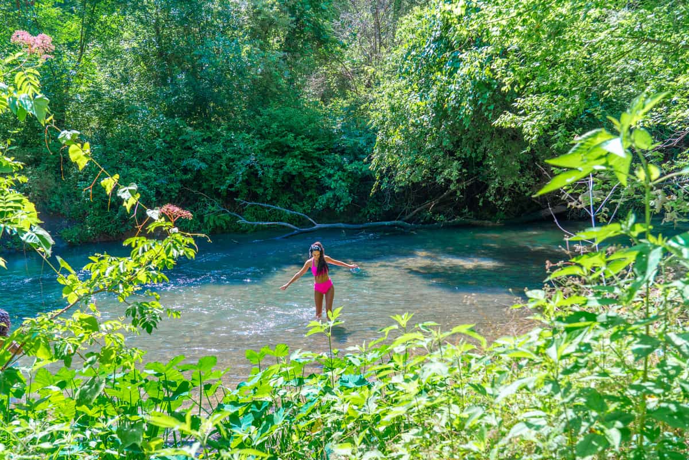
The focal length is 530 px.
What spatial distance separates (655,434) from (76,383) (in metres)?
3.25

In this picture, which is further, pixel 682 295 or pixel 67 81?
pixel 67 81

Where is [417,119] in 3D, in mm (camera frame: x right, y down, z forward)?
(2215, -3345, 16141)

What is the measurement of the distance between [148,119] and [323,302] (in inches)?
585

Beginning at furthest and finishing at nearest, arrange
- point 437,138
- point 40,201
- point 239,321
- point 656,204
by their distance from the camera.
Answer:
point 40,201
point 437,138
point 239,321
point 656,204

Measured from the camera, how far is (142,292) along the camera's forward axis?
1259 cm

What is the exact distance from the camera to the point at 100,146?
21391mm

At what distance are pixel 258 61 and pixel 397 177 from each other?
32.5ft

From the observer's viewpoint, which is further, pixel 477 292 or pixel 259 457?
pixel 477 292

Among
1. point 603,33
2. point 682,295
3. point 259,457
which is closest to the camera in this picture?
point 682,295

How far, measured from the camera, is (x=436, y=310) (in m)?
10.7

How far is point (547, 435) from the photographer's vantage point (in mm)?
1635

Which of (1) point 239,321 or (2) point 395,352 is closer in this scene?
(2) point 395,352

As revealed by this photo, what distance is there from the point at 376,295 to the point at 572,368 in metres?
10.4

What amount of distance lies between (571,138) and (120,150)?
17.8m

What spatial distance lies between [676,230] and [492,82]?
8.26 metres

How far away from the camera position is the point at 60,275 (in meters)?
2.97

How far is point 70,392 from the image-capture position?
5562 millimetres

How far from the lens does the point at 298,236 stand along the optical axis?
821 inches

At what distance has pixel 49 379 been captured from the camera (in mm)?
3396

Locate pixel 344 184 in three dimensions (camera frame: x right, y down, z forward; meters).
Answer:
(0.01, -1.87, 21.88)

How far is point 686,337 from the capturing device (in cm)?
141

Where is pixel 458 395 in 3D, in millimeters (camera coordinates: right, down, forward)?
(518, 752, 2422)
